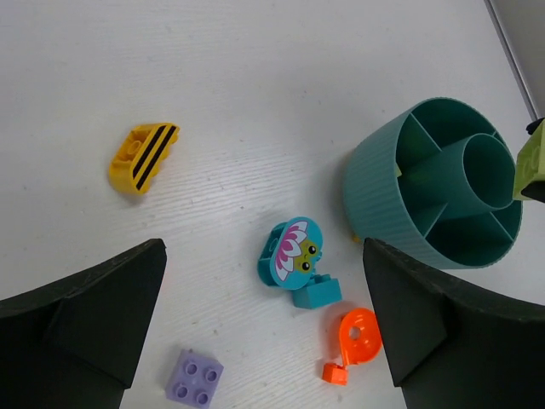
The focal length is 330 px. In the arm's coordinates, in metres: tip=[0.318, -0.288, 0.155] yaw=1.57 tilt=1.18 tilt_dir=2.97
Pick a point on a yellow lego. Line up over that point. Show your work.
Yellow lego: pixel (134, 164)
Going straight down, the gripper lands at: (204, 270)
Gap right in the picture ≈ -0.060 m
Gap up in the picture ≈ 0.072 m
Picture right, in the arm's axes = (cos(yaw), sin(yaw)) = (cos(1.57), sin(1.57)) = (0.001, 1.000)
Picture up, in the arm's axes = (-sin(yaw), cos(yaw)) = (-1.000, 0.001)
Move = gap right × picture right + gap up × picture up = -0.060 × (0.001, 1.000) + 0.072 × (-1.000, 0.001) = (-0.072, -0.060) m
New position = tip + move = (0.318, -0.288) + (-0.072, -0.060) = (0.246, -0.348) m
Length of the move = √((-0.072)² + (-0.060)²) = 0.094 m
Already lined up (within 0.02 m)? 0.094 ≥ 0.02, so no
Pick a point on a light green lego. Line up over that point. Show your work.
Light green lego: pixel (530, 159)
Going straight down, the gripper lands at: (204, 270)
Gap right in the picture ≈ 0.149 m
Gap up in the picture ≈ 0.051 m
Picture right, in the arm's axes = (cos(yaw), sin(yaw)) = (cos(1.57), sin(1.57)) = (0.001, 1.000)
Picture up, in the arm's axes = (-sin(yaw), cos(yaw)) = (-1.000, 0.001)
Move = gap right × picture right + gap up × picture up = 0.149 × (0.001, 1.000) + 0.051 × (-1.000, 0.001) = (-0.051, 0.149) m
New position = tip + move = (0.318, -0.288) + (-0.051, 0.149) = (0.267, -0.139) m
Length of the move = √((-0.051)² + 0.149²) = 0.157 m
Already lined up (within 0.02 m)? 0.157 ≥ 0.02, so no
